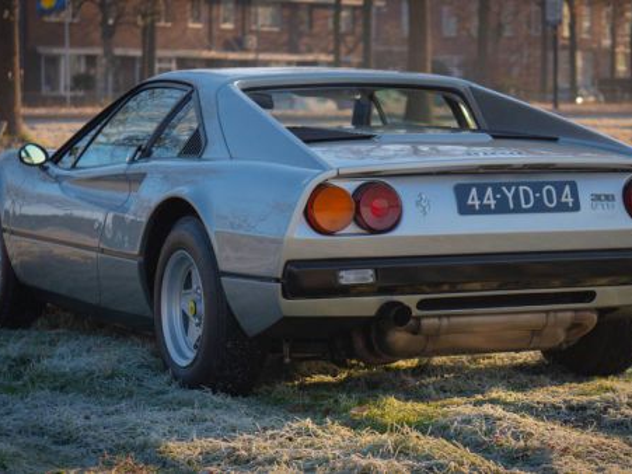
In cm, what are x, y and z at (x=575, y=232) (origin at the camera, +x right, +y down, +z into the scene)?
(96, -2, 573)

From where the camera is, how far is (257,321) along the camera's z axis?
18.5ft

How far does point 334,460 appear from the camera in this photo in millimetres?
4730

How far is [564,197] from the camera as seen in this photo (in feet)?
18.9

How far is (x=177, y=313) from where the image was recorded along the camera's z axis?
20.6 ft

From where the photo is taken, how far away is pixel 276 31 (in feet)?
244

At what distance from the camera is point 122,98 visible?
7.38 meters

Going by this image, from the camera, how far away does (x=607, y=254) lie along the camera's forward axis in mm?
5808

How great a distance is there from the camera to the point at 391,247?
5.45m

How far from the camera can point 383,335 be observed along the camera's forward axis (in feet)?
18.7

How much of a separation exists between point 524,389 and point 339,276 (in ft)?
4.14

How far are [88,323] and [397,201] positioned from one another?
3.08 metres

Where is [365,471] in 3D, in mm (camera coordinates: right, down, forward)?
(146, 698, 4624)

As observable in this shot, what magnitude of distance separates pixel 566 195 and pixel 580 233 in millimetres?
151

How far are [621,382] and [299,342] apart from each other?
144 cm

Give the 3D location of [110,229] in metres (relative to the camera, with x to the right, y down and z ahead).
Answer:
(-0.90, -0.03, 6.77)

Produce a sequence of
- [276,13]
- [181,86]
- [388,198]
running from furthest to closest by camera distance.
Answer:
1. [276,13]
2. [181,86]
3. [388,198]

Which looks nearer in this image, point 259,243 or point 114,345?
point 259,243

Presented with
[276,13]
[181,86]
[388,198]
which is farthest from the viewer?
[276,13]

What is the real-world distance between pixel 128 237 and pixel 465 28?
6326 centimetres

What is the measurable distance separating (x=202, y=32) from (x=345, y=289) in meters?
66.1

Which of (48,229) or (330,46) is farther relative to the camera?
(330,46)

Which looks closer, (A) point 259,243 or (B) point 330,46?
(A) point 259,243
